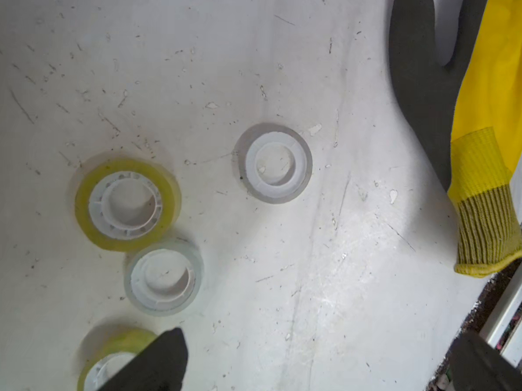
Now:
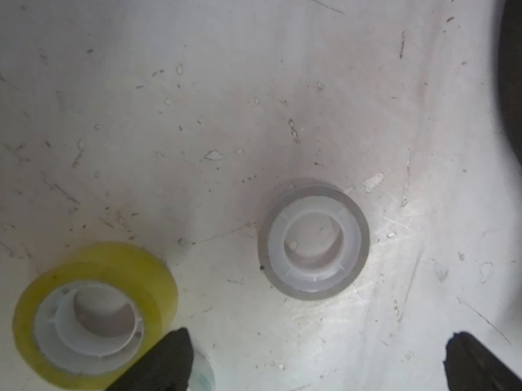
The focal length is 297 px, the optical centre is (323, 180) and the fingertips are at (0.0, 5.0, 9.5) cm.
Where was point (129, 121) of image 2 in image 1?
[158, 80]
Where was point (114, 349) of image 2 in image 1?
[137, 227]
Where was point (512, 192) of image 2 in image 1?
[406, 142]
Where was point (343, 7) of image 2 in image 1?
[294, 21]
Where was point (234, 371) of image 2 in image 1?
[218, 262]
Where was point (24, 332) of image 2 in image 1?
[82, 205]
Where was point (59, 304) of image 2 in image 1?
[103, 194]
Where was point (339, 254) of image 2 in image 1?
[293, 175]
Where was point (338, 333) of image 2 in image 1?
[293, 235]
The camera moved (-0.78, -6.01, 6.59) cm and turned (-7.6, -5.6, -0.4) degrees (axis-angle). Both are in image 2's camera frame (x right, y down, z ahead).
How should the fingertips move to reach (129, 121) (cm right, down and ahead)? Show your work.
Same point in image 1: (158, 80)
Lens distortion: small
With the camera's turn undone = (158, 80) rotated by (7.6, 5.6, 0.4) degrees = (187, 39)
Parallax in y = 39 - 121 = -82 px
Pixels from centre = 39 - 180 = -141 px
Depth = (focal length × move down - pixels from centre × move ahead) / parallax = (297 × (-6.01) - (-141) × 6.59) / (-82) = (-1784.97 - (-929.19)) / (-82) = -855.78 / (-82) = 10.4 cm
Right of the camera ≈ -6.8 cm
Down from the camera ≈ -1.9 cm
From the fingertips = (right, down, depth) - fingertips = (-6.8, -1.9, 10.4) - (0.0, 5.0, 9.5) = (-6.8, -6.9, 0.9) cm
Would the fingertips close on that exact spot? no
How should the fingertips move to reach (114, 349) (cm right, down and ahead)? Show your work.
Same point in image 1: (137, 227)
Lens distortion: small
With the camera's turn undone = (137, 227) rotated by (7.6, 5.6, 0.4) degrees = (177, 185)
Parallax in y = 185 - 349 = -164 px
Pixels from centre = 185 - 180 = 5 px
Depth = (focal length × move down - pixels from centre × move ahead) / parallax = (297 × (-6.01) - 5 × 6.59) / (-164) = (-1784.97 - 32.95) / (-164) = -1817.92 / (-164) = 11.1 cm
Right of the camera ≈ -7.8 cm
Down from the camera ≈ 6.0 cm
From the fingertips = (right, down, depth) - fingertips = (-7.8, 6.0, 11.1) - (0.0, 5.0, 9.5) = (-7.8, 1.0, 1.6) cm
Would the fingertips close on that exact spot? no
